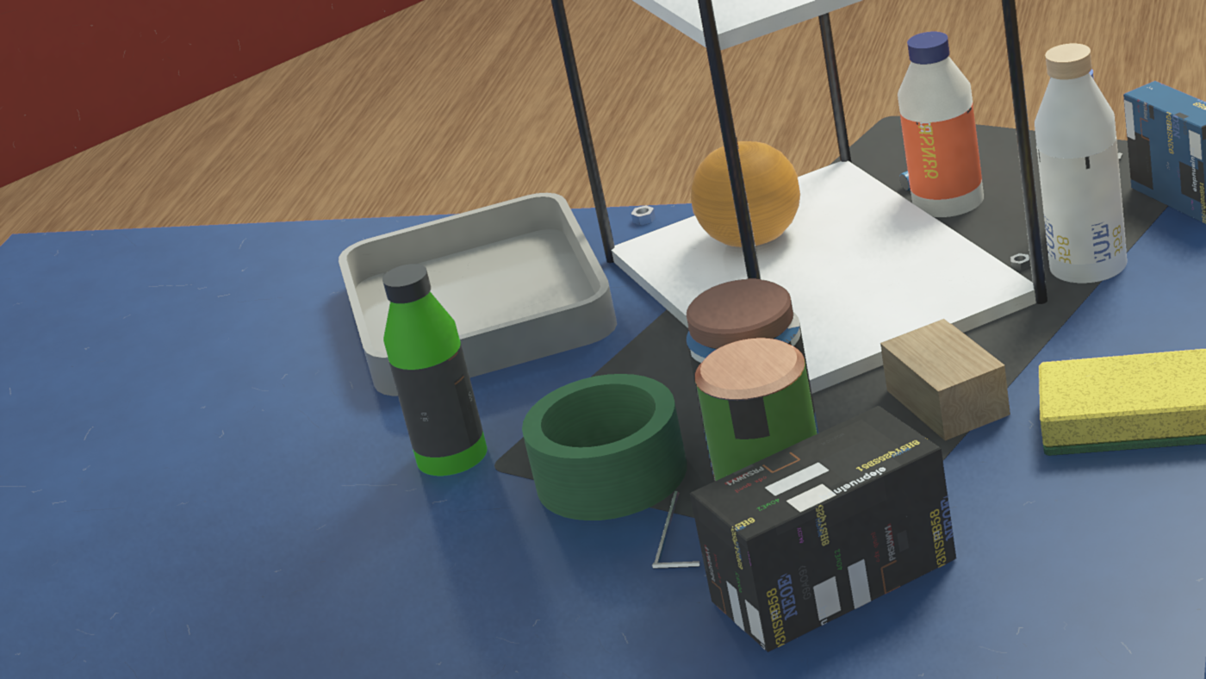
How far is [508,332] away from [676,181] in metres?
2.405

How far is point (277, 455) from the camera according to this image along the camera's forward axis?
162.2 centimetres

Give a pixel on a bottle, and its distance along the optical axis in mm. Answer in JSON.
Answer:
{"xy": [1079, 171], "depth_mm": 1573}

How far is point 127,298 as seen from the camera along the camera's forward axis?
1.889m

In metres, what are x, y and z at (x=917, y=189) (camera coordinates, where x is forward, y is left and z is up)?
(1.742, -0.239, 0.113)

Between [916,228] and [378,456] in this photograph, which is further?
[916,228]

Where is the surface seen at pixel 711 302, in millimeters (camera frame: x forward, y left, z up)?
(1435, -68, 23)

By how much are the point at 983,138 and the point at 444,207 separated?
7.736 feet

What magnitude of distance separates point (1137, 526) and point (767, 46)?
3.200m

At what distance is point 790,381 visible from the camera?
1.345 m

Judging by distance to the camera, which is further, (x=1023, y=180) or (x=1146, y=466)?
(x=1023, y=180)

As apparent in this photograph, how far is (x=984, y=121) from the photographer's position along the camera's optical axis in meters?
4.011

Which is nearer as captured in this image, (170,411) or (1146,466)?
(1146,466)

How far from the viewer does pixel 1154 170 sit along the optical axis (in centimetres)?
168.7

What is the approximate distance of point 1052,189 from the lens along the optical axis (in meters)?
1.591

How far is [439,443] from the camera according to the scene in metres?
1.543

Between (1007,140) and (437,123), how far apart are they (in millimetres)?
2721

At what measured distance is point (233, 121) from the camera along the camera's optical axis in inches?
183.86
